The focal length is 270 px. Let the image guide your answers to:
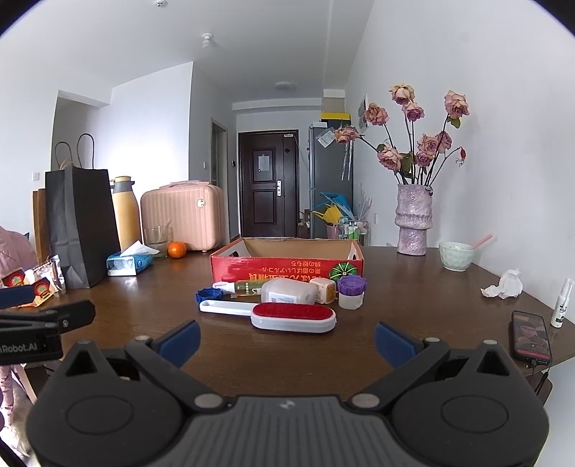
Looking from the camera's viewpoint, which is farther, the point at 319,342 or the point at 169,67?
the point at 169,67

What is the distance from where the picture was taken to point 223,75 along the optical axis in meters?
3.069

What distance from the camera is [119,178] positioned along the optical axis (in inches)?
33.76

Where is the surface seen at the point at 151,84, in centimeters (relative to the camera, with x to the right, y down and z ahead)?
(-180.6, -229.3, 260.6)

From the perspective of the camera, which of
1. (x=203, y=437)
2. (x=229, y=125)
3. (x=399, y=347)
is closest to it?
(x=203, y=437)

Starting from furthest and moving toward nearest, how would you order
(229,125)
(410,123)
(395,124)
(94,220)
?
1. (229,125)
2. (395,124)
3. (410,123)
4. (94,220)

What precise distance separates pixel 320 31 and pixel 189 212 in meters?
2.542

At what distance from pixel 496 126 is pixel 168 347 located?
0.891 metres

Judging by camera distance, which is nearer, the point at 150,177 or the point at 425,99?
the point at 425,99

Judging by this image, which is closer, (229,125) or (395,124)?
(395,124)

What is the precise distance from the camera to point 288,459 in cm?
3.9

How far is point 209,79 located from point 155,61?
98.0cm

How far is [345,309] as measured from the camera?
46.7 cm

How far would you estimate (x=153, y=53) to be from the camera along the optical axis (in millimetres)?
2080

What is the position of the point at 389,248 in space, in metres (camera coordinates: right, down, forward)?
(0.371, -0.042, 0.936)

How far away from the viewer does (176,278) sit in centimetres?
64.0

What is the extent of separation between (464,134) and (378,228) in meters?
1.390

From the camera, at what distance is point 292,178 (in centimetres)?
501.9

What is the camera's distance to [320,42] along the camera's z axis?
87.58 inches

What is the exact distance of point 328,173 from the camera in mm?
3277

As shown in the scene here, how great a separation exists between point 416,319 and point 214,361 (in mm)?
328

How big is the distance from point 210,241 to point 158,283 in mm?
320

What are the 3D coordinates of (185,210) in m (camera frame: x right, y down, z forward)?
(-0.359, -0.170, 0.867)
